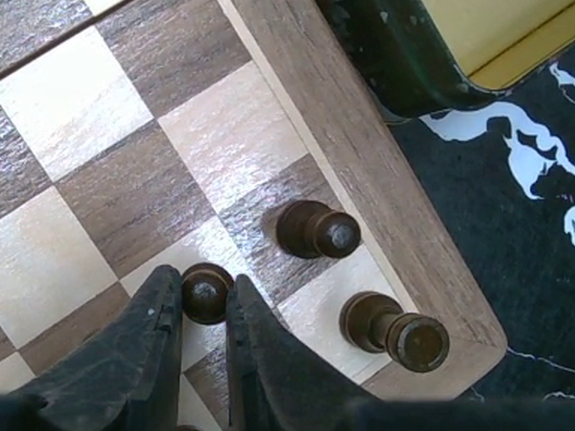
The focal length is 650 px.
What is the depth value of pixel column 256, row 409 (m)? Approximately 0.075 m.
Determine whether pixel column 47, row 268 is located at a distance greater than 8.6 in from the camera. no
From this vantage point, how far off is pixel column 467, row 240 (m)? Depth: 0.223 m.
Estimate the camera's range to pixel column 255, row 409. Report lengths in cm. I'd estimate 7.5 cm.
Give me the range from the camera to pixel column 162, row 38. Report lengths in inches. 6.4 in.
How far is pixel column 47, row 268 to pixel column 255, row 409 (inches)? It's about 3.9 in.
